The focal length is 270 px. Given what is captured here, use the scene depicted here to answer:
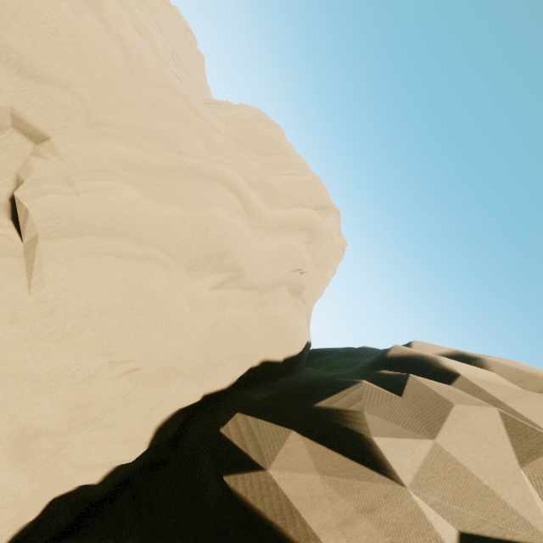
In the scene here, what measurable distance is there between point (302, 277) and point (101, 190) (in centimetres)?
542

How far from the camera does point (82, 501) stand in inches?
249

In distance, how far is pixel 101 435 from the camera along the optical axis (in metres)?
5.09

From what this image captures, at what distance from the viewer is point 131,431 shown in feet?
17.4

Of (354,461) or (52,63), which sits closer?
(354,461)

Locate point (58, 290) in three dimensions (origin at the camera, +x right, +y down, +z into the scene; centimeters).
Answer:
(-353, 32, 449)

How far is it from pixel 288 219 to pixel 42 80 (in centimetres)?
619

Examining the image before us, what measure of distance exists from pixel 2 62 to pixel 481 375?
431 inches

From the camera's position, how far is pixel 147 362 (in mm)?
5184

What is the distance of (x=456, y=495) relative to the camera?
10.5 feet

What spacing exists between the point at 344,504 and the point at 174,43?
19.6 m

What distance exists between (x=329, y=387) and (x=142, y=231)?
4.86m

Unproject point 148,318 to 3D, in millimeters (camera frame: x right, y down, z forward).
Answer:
(-2305, 879, 5070)

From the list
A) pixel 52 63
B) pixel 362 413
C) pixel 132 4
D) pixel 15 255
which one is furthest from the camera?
pixel 132 4

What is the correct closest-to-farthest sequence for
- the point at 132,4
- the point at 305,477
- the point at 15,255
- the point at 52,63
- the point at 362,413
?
1. the point at 305,477
2. the point at 362,413
3. the point at 15,255
4. the point at 52,63
5. the point at 132,4

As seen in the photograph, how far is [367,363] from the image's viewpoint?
678 cm

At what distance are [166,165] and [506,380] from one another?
8.78m

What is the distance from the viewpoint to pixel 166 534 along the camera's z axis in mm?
5152

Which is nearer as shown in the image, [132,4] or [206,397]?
[206,397]

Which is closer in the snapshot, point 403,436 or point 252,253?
point 403,436

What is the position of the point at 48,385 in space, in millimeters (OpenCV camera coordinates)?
(-3618, 1854, 4410)

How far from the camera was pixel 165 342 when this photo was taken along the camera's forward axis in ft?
17.4

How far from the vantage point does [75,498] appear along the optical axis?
6.15 meters
